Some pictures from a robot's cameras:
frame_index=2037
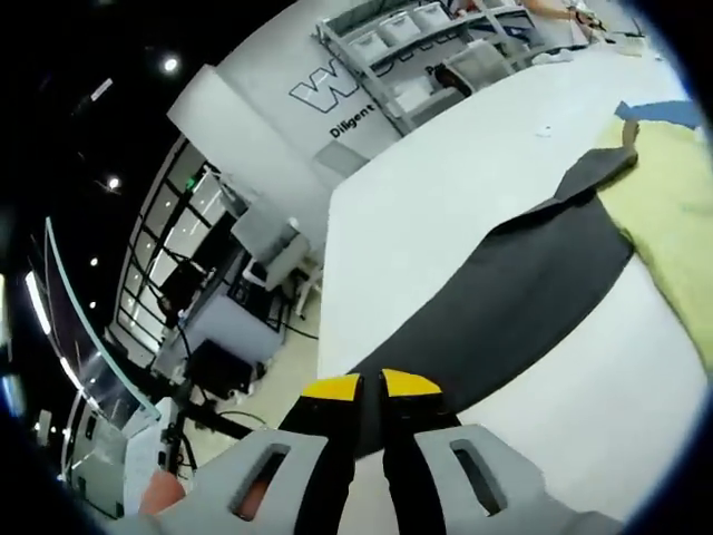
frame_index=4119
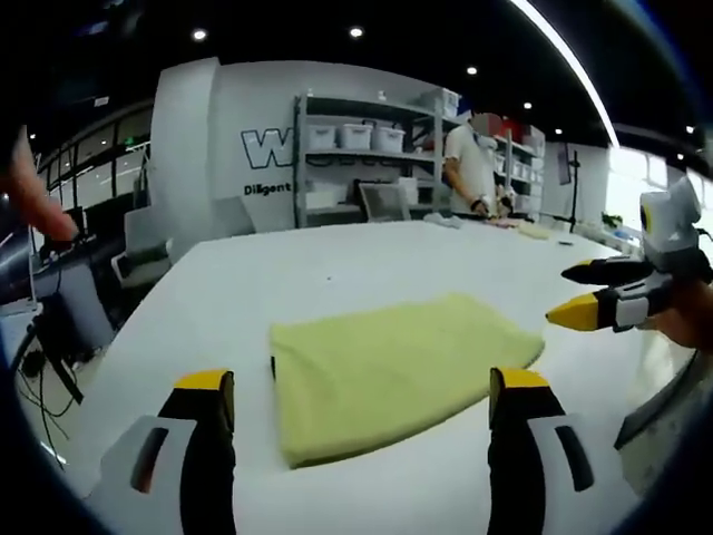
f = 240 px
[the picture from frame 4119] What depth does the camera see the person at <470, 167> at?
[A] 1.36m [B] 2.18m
[A] 1.36m
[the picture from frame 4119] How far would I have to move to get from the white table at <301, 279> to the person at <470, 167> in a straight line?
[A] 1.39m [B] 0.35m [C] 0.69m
[A] 1.39m
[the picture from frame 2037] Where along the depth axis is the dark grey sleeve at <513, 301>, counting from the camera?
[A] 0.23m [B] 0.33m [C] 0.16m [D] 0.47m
[C] 0.16m
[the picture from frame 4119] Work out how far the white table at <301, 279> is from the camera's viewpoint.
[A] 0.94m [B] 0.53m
[B] 0.53m
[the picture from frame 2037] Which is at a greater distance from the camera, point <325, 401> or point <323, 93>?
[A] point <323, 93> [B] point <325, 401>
[A] point <323, 93>
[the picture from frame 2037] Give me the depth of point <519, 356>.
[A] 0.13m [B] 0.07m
[A] 0.13m
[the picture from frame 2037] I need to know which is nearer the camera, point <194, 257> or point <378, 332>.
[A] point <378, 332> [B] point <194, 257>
[A] point <378, 332>
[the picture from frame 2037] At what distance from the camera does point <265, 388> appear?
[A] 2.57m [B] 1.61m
[B] 1.61m
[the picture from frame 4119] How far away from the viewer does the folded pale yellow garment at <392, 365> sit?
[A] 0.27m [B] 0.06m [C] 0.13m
[A] 0.27m
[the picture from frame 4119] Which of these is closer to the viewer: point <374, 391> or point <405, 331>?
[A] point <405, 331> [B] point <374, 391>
[B] point <374, 391>
